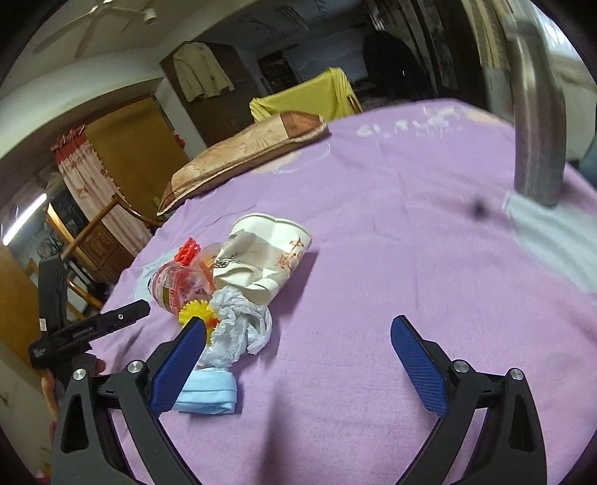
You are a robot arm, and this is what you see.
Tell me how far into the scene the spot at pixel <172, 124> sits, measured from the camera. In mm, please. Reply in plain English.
Approximately 2048 millimetres.

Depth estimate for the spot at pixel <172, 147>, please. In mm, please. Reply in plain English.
Depth: 2096 millimetres.

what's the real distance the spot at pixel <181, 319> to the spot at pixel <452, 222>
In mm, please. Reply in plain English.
Around 276 millimetres, point to point.

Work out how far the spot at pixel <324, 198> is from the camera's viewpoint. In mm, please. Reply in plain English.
321 millimetres or so.

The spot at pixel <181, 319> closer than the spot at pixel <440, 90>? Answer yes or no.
yes

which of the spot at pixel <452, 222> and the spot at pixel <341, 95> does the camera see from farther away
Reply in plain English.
The spot at pixel <341, 95>, by depth.

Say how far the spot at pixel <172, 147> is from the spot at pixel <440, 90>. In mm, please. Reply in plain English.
Close to 2775 millimetres.

